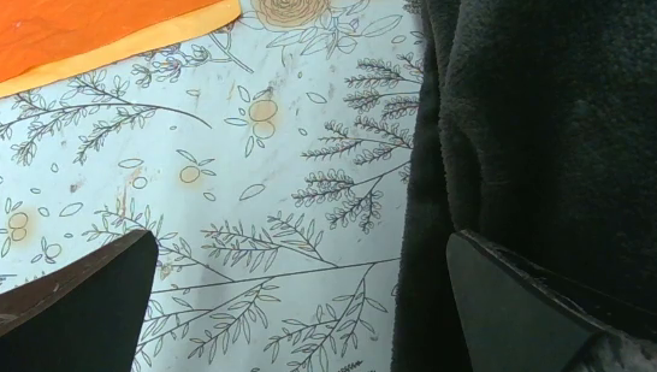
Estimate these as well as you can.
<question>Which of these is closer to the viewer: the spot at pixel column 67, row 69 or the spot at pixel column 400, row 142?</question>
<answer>spot at pixel column 400, row 142</answer>
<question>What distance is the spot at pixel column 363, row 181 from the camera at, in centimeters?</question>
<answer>21.0</answer>
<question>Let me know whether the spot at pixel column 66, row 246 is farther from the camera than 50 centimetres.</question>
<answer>No.</answer>
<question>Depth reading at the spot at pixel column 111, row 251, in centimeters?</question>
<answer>12.2</answer>
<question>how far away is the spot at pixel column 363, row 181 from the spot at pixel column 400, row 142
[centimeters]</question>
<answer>2.3</answer>
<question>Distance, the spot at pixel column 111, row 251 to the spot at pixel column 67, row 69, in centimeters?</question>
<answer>16.5</answer>
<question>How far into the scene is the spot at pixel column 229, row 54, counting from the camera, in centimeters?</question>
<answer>24.3</answer>
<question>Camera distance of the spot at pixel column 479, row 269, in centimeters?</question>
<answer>12.6</answer>
